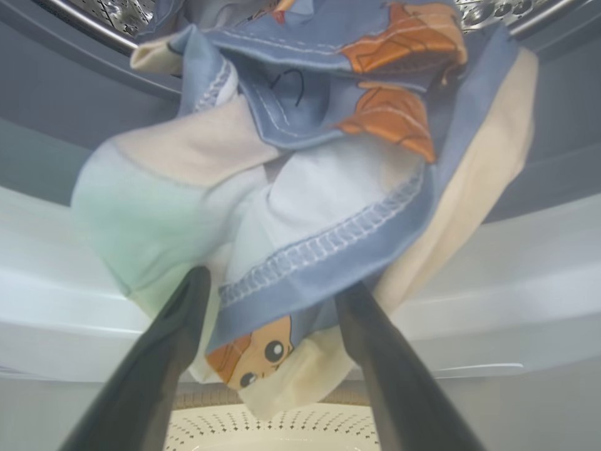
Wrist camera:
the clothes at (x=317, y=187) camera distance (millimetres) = 78
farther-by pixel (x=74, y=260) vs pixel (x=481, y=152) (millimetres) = 35
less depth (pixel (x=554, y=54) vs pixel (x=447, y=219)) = pixel (x=447, y=219)
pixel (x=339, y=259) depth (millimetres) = 75
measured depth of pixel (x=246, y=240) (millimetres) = 78
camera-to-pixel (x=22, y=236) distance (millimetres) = 103
